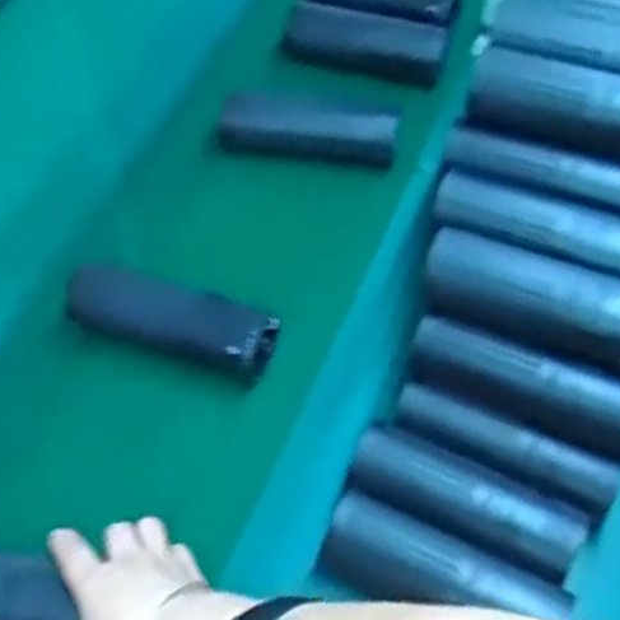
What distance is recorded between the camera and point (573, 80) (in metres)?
0.681

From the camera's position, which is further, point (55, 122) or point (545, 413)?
point (55, 122)

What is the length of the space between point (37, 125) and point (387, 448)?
21.95 inches

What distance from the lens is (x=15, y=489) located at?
643 millimetres

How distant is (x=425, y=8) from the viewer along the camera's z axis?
0.985 metres

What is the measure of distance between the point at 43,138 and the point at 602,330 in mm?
639

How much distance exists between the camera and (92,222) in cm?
86.4

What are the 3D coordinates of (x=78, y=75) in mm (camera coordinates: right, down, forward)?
(-243, -247, 1018)

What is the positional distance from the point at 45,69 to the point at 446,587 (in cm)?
70.9

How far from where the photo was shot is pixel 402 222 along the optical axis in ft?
2.785

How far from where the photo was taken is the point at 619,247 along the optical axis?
0.641 meters

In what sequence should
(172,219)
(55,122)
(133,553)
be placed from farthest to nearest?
1. (55,122)
2. (172,219)
3. (133,553)

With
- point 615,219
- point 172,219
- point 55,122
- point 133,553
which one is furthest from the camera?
point 55,122

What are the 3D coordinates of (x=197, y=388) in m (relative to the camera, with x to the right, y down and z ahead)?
(-0.082, 0.059, 0.710)

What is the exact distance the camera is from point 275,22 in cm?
102.6

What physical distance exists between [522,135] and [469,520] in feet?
0.925

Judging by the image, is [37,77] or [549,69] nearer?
[549,69]

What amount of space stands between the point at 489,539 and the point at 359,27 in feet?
1.728

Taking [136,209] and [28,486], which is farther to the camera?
[136,209]

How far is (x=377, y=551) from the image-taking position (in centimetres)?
61.0

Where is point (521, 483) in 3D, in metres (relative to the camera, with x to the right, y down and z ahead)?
(0.143, 0.117, 0.631)

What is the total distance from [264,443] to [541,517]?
0.709ft

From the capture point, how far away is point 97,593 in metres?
0.556
